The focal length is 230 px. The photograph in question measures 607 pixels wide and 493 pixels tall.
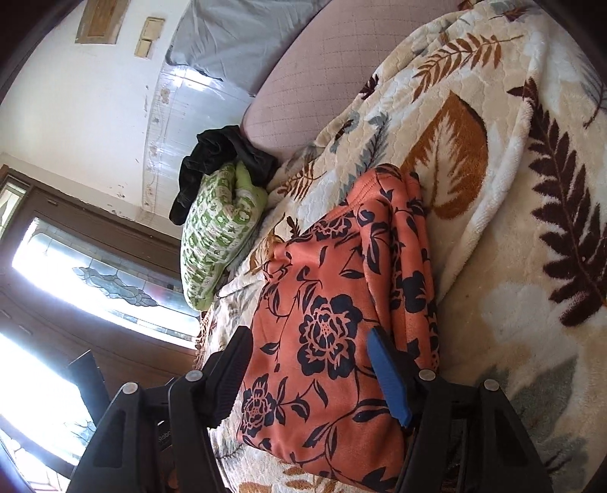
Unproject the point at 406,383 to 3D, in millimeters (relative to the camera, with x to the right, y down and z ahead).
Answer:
(36, 43, 72)

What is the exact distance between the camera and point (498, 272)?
0.371 ft

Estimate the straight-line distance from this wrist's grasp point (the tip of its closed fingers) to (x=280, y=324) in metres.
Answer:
0.116

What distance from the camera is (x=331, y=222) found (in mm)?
235

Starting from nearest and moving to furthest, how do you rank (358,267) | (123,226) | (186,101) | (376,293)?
(376,293) < (358,267) < (186,101) < (123,226)

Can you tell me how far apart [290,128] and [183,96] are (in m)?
0.536

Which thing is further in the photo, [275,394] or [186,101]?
[186,101]

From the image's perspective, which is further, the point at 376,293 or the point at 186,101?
the point at 186,101

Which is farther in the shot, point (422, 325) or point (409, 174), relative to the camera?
point (409, 174)

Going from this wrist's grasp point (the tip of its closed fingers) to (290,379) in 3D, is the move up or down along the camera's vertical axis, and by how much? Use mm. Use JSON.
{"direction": "down", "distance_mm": 58}

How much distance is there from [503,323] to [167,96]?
1030 millimetres

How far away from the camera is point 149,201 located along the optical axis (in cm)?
107.7

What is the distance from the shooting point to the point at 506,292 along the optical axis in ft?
0.340

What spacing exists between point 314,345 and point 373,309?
63mm

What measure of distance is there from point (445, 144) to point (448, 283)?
14.2cm

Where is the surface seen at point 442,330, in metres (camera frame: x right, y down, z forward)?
(0.093, 0.043, 0.137)

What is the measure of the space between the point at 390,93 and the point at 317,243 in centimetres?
27.0

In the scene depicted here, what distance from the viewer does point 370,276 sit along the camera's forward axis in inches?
5.93

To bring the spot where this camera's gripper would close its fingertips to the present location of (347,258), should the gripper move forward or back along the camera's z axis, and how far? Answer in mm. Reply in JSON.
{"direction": "forward", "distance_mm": 52}

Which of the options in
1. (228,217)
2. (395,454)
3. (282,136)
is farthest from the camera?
(228,217)

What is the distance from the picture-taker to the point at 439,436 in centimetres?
4.6

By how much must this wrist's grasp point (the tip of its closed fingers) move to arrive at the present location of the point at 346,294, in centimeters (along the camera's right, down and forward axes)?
(2.6, -1.8, 3.1)

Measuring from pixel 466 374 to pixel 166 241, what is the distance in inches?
56.71

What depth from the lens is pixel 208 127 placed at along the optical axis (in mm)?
709

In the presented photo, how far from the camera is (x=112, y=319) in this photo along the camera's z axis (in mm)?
868

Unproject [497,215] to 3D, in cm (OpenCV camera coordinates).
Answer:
(13.4, -3.6, 12.2)

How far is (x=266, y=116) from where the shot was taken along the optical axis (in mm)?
446
